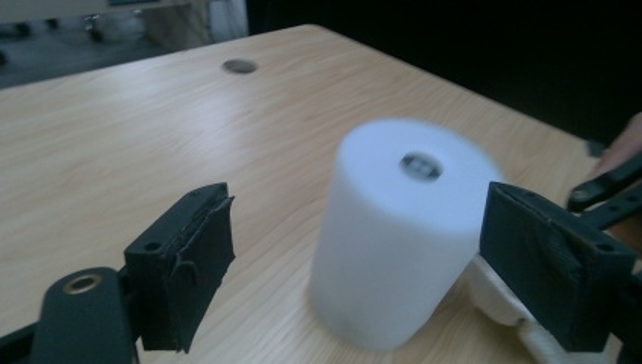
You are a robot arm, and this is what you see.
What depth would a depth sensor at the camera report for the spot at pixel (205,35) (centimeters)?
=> 158.9 centimetres
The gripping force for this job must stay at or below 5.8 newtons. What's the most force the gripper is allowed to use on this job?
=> The gripper may use at most 5.8 newtons.
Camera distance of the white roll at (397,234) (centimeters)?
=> 14.0 centimetres
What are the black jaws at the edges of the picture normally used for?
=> They are used for gripping and holding objects.
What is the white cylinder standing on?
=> A light wooden tabletop
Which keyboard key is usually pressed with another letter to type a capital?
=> The Shift key
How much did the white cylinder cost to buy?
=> Can't tell from the photo
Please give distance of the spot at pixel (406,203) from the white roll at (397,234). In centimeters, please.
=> 1.3 centimetres
